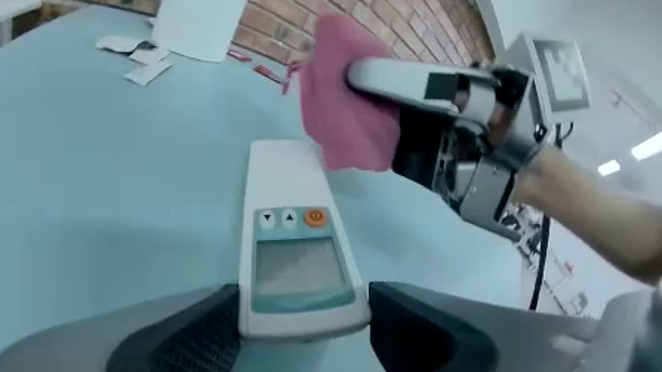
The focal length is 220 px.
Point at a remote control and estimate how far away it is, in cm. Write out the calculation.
Pixel: (289, 246)
Edges: (240, 240), (345, 237)
Size in the image = sqrt((345 - 240)^2 + (240 - 237)^2) = 105 px
Actual size ≈ 5.1 cm
Distance from the camera = focal length * actual size / size in the image = 220 * 5.1 / 105 = 10.7 cm
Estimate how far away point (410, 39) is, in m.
0.759
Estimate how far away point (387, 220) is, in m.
0.229
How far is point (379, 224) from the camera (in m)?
0.214
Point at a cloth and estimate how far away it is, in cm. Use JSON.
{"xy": [341, 92], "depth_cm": 16.3}
